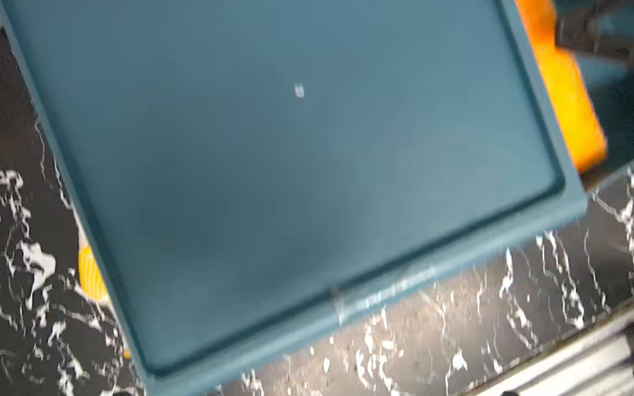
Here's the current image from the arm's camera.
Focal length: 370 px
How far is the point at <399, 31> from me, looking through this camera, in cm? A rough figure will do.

16 cm

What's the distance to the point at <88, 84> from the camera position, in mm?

143 mm

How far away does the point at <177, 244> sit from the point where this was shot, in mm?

145 mm

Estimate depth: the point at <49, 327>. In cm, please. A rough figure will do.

35 cm

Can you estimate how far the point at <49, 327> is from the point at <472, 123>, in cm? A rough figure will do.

40 cm

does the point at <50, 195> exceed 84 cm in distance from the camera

no

